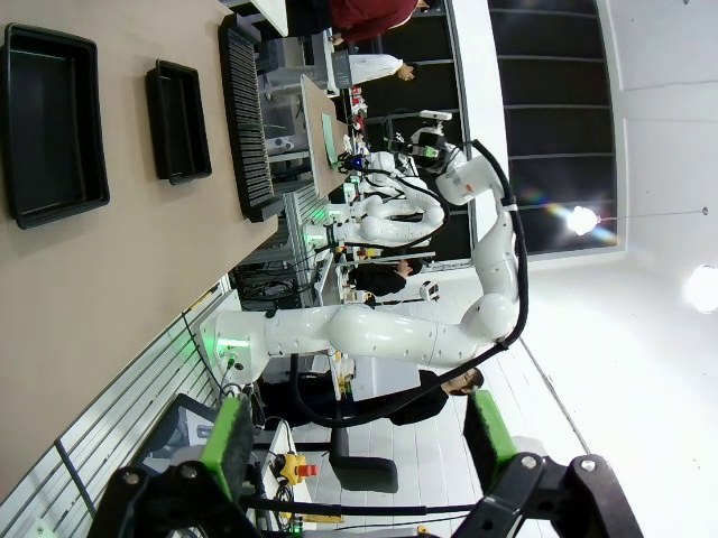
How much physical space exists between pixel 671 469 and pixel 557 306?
2.342 meters

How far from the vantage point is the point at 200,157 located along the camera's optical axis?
63.6 cm

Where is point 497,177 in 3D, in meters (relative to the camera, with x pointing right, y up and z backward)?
(0.356, 0.250, -0.980)

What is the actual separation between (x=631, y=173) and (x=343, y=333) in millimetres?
5180

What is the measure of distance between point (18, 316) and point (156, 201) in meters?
0.295

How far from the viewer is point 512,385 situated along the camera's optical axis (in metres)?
3.180

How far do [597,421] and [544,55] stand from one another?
4370mm

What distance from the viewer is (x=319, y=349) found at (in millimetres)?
955

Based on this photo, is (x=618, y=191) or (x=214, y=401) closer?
(x=214, y=401)

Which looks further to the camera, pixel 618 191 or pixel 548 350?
pixel 618 191

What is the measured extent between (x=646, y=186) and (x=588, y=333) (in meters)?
2.198

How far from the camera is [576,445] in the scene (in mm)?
2406

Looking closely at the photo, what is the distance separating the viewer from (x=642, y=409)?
2457 millimetres

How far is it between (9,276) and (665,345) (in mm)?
4203

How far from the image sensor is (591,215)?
4096 millimetres

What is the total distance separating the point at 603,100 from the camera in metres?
4.399

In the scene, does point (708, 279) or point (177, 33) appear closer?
point (177, 33)

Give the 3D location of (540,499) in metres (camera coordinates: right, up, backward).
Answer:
(0.051, -0.063, -0.093)

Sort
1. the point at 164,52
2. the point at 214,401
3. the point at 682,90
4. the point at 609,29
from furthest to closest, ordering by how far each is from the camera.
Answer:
the point at 609,29, the point at 682,90, the point at 214,401, the point at 164,52

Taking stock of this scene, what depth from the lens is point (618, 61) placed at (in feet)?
12.951

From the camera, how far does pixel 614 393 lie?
106.58 inches

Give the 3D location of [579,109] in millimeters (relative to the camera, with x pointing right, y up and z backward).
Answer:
(2912, 2189, -4489)

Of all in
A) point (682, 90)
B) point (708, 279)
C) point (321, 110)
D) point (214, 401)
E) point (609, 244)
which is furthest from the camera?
point (609, 244)
